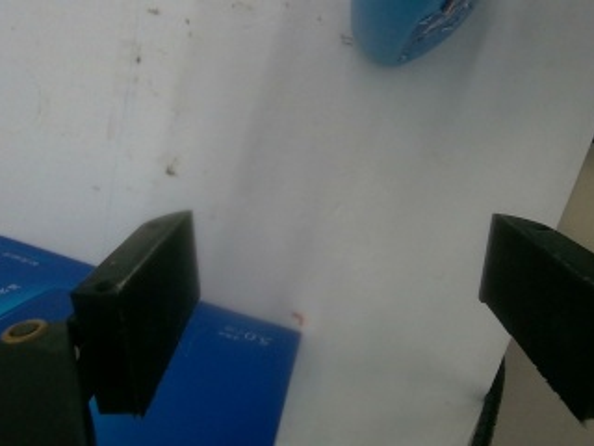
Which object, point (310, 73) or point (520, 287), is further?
point (310, 73)

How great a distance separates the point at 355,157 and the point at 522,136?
104 mm

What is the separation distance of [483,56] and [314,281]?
0.18m

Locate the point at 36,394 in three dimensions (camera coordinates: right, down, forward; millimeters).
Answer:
(-35, 23, 53)

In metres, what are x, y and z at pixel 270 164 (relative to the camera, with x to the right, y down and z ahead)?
(-0.018, -0.039, 0.270)

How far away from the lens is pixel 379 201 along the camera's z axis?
266 millimetres

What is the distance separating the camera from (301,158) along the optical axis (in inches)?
10.49

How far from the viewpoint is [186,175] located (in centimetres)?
27.8

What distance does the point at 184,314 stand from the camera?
9.9cm

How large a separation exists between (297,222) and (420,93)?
113mm

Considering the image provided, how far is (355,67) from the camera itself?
9.92 inches

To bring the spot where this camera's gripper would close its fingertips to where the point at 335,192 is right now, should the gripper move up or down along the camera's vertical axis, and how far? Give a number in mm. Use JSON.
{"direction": "up", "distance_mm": 28}

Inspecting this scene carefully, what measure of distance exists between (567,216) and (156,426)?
1.234 feet

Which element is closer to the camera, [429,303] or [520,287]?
[520,287]

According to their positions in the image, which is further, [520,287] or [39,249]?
[39,249]

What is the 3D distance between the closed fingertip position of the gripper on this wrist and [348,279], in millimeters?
169

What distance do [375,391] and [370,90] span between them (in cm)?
20.9

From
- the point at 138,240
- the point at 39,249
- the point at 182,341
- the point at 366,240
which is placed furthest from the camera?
the point at 39,249

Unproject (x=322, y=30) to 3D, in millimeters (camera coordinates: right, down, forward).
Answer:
(16, -120, 250)

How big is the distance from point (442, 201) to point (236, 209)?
137mm

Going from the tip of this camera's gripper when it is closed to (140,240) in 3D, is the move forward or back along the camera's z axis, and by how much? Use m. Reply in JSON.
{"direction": "back", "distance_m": 0.027}

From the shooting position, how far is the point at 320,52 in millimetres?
253

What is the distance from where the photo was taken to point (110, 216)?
29.1 centimetres

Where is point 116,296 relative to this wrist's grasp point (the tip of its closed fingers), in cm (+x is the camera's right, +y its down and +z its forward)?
(-4.1, 0.5, -4.5)

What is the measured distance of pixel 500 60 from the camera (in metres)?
0.24

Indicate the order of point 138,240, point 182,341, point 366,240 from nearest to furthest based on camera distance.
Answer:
point 138,240 → point 182,341 → point 366,240

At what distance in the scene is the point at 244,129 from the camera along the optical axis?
0.877 ft
